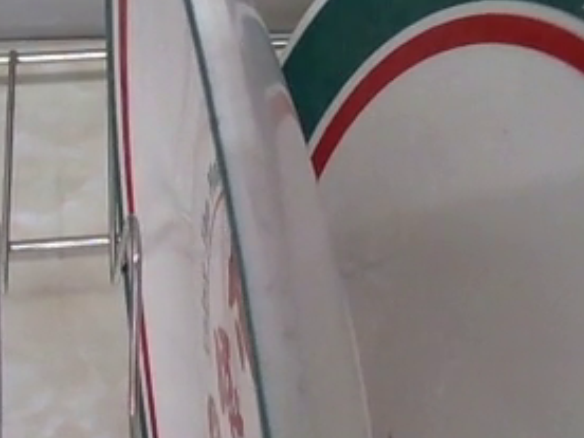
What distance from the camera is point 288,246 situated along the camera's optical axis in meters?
0.07

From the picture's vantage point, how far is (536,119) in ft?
0.48

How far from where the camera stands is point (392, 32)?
0.18 meters

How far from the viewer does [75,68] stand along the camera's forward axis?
0.953ft

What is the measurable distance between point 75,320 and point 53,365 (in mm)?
15

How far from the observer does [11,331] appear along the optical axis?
26.1 centimetres

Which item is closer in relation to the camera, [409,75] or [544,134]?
[544,134]

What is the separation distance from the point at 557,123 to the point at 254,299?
9.7 centimetres

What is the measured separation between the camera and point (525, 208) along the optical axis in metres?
0.15

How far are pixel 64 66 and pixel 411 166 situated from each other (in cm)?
15.6

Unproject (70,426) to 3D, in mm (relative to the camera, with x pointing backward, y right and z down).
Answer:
(-251, -67, 63)

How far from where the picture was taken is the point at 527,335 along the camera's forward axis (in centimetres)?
14.5

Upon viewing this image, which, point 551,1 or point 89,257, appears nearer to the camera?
point 551,1

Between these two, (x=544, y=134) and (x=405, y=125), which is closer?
(x=544, y=134)

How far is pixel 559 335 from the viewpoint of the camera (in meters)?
0.14

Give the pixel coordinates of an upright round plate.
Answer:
(252,409)

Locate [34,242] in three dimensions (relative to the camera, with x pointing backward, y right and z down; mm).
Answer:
(-270, -82, 8)

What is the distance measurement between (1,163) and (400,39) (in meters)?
0.16
